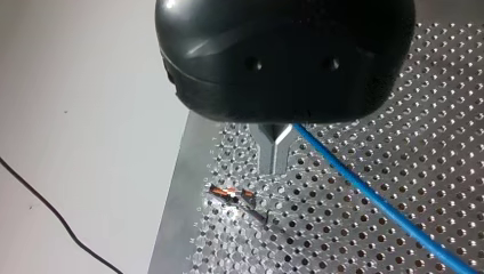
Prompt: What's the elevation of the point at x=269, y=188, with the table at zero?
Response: 0mm

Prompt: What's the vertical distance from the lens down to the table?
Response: 429mm

